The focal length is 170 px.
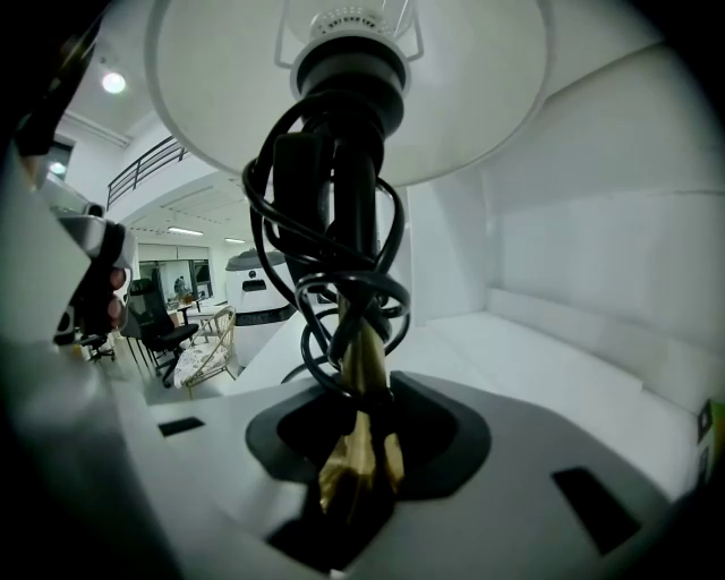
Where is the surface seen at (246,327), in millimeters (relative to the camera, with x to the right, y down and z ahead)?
(-809, 281, 1021)

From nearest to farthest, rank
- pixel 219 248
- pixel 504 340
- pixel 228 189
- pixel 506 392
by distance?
pixel 506 392 < pixel 504 340 < pixel 228 189 < pixel 219 248

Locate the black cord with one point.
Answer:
(295, 227)

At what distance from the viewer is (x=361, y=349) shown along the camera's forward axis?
8.3cm

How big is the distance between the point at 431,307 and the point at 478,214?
0.27 metres

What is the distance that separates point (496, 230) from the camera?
37.5 centimetres

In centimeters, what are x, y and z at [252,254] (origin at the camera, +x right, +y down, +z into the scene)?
(-76.3, -22.2, 103.1)

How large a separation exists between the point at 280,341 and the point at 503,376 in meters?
0.43

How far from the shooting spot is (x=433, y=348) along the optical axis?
0.963 feet

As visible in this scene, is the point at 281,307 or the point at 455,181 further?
the point at 281,307

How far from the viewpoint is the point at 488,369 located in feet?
0.67

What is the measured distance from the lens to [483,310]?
1.358 feet

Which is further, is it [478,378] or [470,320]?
[470,320]

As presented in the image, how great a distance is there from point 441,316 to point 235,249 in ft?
21.50

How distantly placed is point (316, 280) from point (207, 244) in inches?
274.84

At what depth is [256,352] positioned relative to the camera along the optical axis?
105.3 cm

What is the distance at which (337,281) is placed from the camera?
7.5 cm

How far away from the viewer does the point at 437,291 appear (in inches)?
15.37
